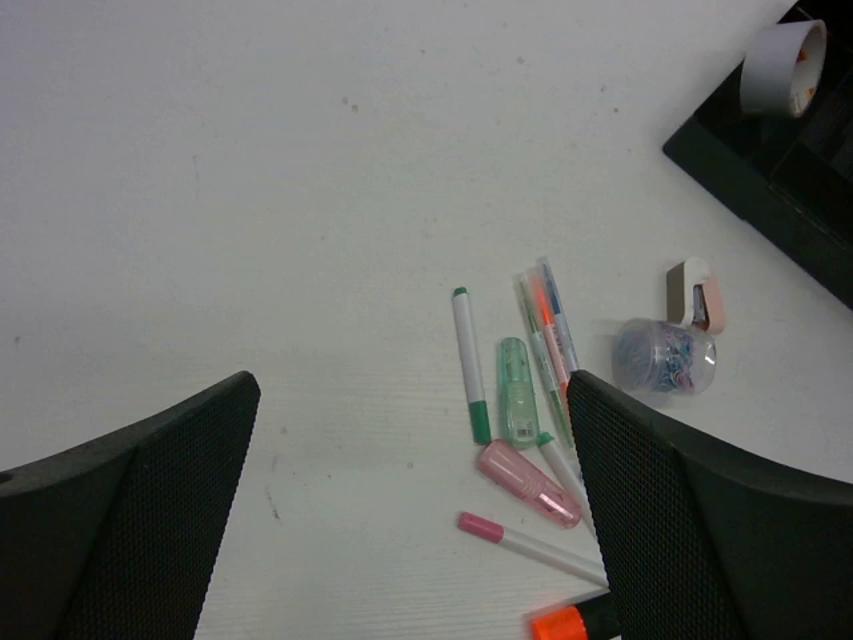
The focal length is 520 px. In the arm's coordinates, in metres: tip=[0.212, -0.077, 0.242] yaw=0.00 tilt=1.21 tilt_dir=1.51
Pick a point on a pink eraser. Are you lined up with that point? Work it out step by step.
Pink eraser: at (696, 295)
Spot straight below the gripper: (366, 477)
Gap right in the picture ≈ 0.270 m
Gap up in the picture ≈ 0.151 m
Picture right, in the arm's axes = (cos(yaw), sin(yaw)) = (cos(0.00), sin(0.00)) = (1.000, 0.000)
Picture up, in the arm's axes = (-sin(yaw), cos(yaw)) = (0.000, 1.000)
Move = gap right × picture right + gap up × picture up = 0.270 × (1.000, 0.000) + 0.151 × (0.000, 1.000) = (0.270, 0.151) m
Goal = tip + move = (0.212, -0.077) + (0.270, 0.151) = (0.482, 0.074) m
Distance to move = √(0.270² + 0.151²) = 0.309 m
Lined up (within 0.02 m)? 0.309 ≥ 0.02, so no
